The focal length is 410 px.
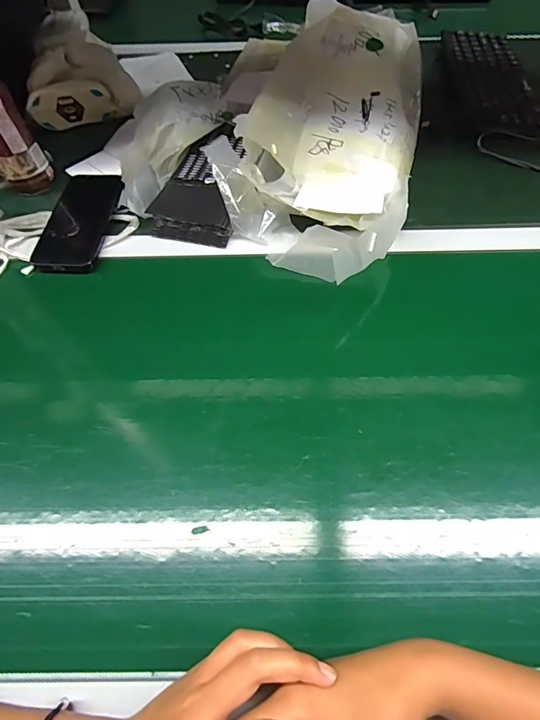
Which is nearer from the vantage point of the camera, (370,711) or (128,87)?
(370,711)

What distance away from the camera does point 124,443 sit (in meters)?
1.14

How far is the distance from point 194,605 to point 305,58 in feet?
2.15

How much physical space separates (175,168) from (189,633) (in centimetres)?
52.0

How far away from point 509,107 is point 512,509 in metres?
0.58

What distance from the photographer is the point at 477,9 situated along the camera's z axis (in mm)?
889

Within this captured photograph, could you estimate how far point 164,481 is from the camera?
1200 millimetres

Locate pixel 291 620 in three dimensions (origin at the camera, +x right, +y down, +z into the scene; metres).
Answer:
(0.017, 0.191, 0.305)

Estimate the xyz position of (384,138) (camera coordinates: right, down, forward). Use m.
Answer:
(0.147, -0.282, 0.499)

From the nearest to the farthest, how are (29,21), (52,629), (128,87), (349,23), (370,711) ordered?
(370,711)
(52,629)
(349,23)
(128,87)
(29,21)

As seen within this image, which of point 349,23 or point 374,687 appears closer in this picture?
point 374,687

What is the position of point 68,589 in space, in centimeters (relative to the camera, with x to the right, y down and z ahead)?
(-15.5, 17.6, 33.3)

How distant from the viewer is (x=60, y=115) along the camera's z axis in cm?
65.8

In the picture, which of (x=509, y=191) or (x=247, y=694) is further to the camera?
(x=509, y=191)

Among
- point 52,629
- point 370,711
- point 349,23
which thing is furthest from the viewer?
point 349,23

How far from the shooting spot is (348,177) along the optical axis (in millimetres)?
460

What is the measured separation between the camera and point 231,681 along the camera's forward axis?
0.753ft

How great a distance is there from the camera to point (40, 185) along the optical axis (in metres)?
0.59

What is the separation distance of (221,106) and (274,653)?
23.28 inches

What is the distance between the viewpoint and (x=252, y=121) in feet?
1.54

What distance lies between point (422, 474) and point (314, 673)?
0.18 m

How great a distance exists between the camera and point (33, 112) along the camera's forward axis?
25.37 inches

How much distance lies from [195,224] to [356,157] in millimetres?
210
